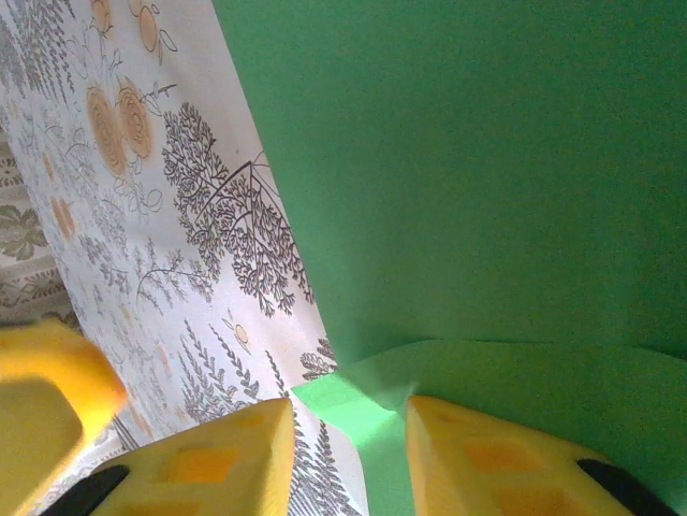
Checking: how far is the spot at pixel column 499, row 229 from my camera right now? 6.5 centimetres
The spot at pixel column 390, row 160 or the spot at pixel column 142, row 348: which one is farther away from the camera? the spot at pixel column 142, row 348
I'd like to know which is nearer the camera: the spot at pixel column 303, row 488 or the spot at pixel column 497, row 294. the spot at pixel column 497, row 294
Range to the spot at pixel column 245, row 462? 6.5 centimetres
